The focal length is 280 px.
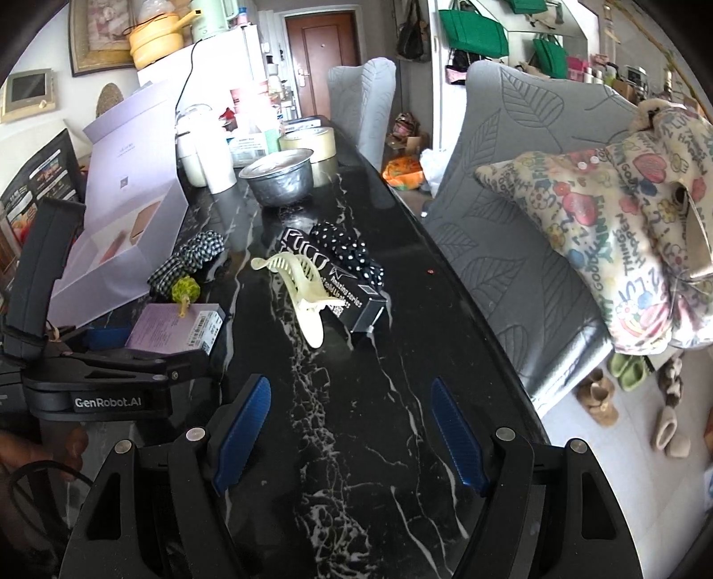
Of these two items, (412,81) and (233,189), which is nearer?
(233,189)

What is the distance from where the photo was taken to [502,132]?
0.30 m

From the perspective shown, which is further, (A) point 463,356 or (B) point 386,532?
(A) point 463,356

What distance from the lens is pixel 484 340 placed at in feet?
0.55

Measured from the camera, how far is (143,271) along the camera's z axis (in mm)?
224

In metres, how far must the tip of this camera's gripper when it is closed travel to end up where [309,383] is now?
0.04

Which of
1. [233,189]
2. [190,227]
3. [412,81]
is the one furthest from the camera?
[412,81]

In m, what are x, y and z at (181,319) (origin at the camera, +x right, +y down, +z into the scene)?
(-0.133, 0.012, 0.186)

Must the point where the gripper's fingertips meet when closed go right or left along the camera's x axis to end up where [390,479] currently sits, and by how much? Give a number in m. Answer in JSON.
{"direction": "right", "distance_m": 0.019}

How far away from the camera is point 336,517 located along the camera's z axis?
0.349 ft

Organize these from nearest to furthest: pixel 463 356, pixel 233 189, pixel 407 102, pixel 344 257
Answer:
1. pixel 463 356
2. pixel 344 257
3. pixel 233 189
4. pixel 407 102

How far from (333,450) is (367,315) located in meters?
0.08

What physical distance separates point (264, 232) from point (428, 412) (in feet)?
0.80

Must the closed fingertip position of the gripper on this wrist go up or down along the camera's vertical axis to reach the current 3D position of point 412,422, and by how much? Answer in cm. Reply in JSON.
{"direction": "down", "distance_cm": 2.8}

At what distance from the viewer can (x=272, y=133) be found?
41.5cm

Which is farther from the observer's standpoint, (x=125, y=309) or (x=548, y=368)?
(x=548, y=368)

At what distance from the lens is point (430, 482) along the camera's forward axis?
114mm

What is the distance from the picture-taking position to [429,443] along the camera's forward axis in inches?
5.07

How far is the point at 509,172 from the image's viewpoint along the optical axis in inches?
8.90

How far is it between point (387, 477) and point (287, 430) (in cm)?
6.2

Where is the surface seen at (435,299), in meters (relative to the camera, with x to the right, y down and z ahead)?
(0.063, -0.003, 0.196)

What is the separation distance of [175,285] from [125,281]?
0.284ft

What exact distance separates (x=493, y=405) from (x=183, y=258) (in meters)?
0.28

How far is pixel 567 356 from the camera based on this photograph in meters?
0.23

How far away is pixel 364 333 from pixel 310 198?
220mm

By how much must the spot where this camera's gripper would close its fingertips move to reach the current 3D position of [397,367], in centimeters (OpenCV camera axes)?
(2.8, 0.2, 3.4)

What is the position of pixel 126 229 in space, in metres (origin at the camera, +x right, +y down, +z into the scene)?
(-0.398, -0.134, 0.354)
